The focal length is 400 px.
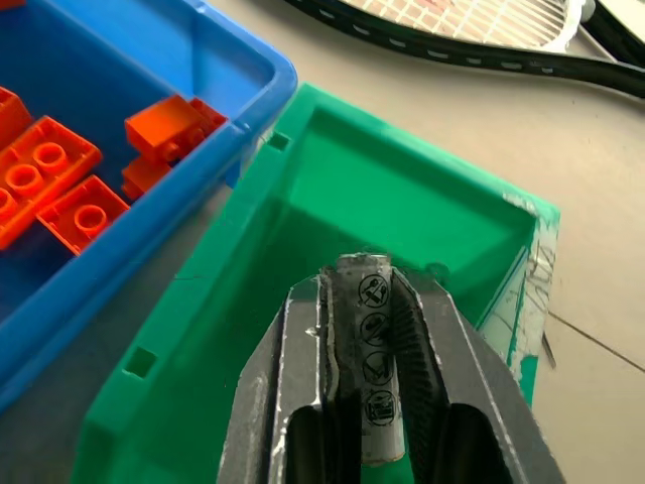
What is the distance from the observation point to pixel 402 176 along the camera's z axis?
15.8cm

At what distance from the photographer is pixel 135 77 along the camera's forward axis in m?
0.215

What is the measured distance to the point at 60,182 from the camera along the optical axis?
0.576 feet

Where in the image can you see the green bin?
(303, 253)

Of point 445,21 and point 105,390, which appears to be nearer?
point 105,390

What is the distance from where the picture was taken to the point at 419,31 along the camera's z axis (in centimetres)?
26.7

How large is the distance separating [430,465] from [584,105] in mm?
347

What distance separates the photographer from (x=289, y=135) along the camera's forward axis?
0.147m

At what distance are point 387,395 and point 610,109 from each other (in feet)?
1.134

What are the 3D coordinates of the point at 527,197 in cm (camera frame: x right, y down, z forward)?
(8.3, -1.8, 15.6)

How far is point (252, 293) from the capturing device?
6.85 inches

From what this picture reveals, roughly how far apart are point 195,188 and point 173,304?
0.051 meters

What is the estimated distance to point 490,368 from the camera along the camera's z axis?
0.061 meters

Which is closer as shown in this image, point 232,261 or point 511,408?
point 511,408

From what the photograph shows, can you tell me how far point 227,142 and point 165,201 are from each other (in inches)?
1.37

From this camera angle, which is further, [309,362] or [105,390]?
[105,390]

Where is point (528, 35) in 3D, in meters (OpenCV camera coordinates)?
(0.167, -0.164, 0.309)

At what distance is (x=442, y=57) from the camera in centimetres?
28.6
